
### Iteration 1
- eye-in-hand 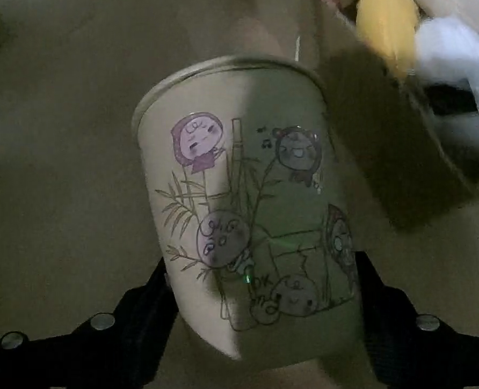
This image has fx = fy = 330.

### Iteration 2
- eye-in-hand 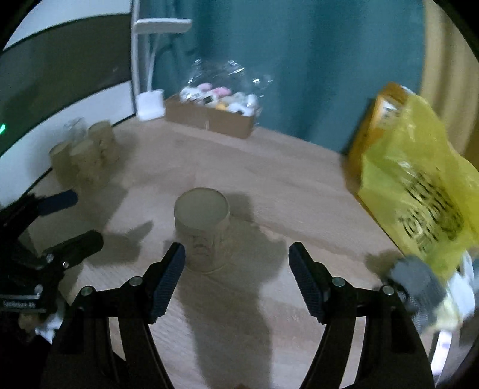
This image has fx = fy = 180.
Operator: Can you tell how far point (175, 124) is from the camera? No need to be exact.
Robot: 48 centimeters
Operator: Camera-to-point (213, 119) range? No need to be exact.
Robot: 43 centimeters
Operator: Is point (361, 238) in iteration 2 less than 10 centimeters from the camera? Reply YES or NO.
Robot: NO
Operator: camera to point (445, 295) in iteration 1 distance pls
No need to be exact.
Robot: 14 centimeters
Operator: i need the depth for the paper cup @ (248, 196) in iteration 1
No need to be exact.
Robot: 8 centimeters
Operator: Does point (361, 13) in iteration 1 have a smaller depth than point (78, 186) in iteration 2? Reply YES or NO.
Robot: YES
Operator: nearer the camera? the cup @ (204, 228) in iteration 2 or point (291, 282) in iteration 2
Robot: the cup @ (204, 228) in iteration 2
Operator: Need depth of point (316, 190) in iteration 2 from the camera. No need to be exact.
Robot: 34 centimeters
